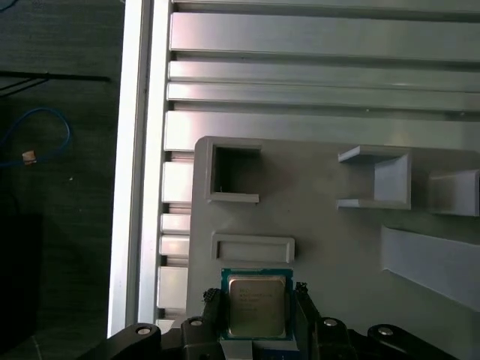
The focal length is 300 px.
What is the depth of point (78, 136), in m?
1.10
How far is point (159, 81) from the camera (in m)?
0.23
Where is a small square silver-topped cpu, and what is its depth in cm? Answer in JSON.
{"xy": [257, 296], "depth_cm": 15.2}
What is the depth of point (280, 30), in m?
0.23
